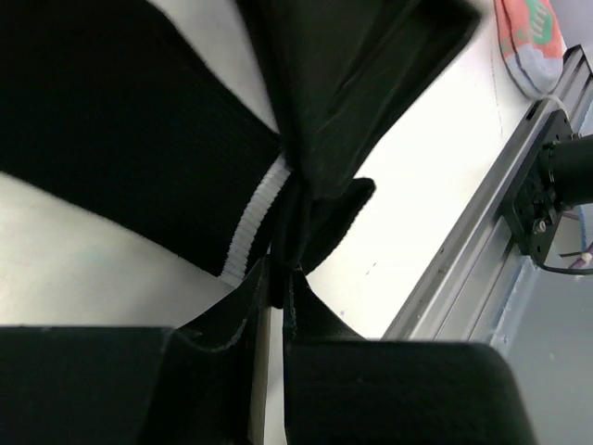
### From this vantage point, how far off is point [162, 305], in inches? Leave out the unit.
5.5

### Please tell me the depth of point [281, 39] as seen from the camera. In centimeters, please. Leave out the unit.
10.3

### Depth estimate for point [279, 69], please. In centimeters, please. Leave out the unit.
11.1

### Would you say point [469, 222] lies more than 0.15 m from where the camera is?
Yes

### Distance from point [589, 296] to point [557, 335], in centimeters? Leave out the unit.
10.4

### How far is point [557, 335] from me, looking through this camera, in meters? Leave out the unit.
0.328

